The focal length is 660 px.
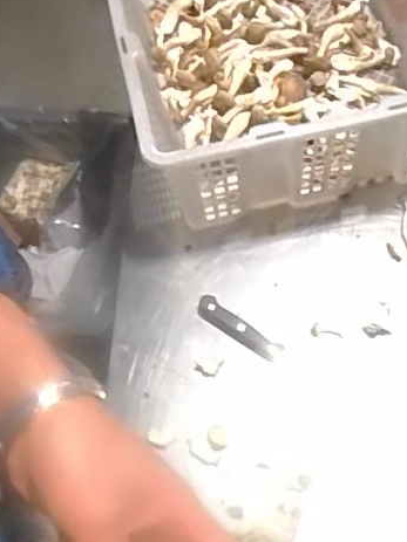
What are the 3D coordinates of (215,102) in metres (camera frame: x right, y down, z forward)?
(0.014, -0.201, 0.759)

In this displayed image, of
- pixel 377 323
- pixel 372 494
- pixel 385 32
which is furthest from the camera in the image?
pixel 385 32

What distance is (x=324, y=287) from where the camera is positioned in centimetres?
68.1

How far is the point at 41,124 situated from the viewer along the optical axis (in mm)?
1135

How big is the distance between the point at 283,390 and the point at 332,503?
0.339 ft

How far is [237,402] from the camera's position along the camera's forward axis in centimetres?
63.5

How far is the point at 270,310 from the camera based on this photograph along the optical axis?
67.6 cm

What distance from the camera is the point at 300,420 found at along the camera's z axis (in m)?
0.62

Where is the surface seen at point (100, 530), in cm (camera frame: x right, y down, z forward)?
(-4.5, 11.2, 30.2)

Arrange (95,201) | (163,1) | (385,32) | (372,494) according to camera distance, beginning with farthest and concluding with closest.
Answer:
(95,201) → (163,1) → (385,32) → (372,494)

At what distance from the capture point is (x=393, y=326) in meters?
0.66

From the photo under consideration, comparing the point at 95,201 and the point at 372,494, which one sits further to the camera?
the point at 95,201

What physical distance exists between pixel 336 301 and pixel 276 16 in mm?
408

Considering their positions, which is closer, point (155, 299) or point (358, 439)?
point (358, 439)

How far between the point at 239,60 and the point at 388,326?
0.36m

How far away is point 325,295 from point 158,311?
0.17 meters

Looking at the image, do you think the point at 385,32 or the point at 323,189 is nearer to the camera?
the point at 323,189

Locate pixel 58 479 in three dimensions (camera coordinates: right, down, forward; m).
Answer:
(-0.065, 0.092, 0.307)

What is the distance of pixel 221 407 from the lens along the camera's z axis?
0.63m

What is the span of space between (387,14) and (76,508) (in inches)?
29.11

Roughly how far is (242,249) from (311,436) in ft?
0.66

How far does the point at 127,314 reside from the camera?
713 mm

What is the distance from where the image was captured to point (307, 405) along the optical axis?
0.63m
